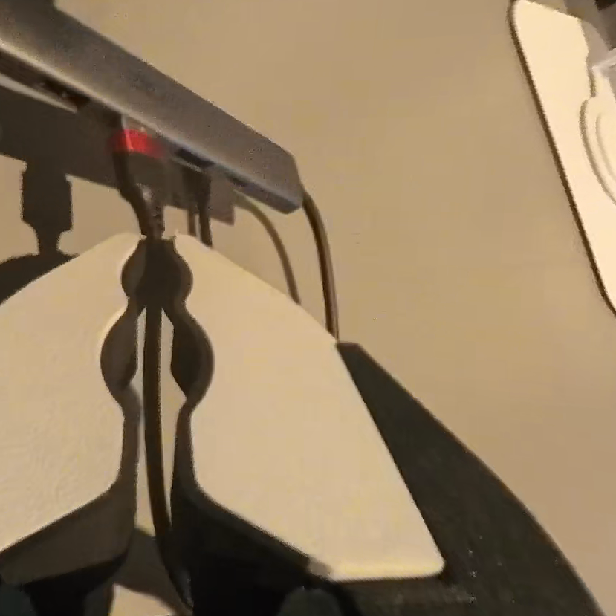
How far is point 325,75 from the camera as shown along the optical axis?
0.883ft

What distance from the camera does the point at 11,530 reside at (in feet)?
0.196

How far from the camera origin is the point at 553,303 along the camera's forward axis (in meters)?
0.377

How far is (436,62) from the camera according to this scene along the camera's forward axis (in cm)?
34.7

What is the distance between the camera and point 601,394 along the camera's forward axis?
0.393m

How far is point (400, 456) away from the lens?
3.16 inches

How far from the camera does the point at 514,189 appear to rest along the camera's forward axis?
0.378 metres
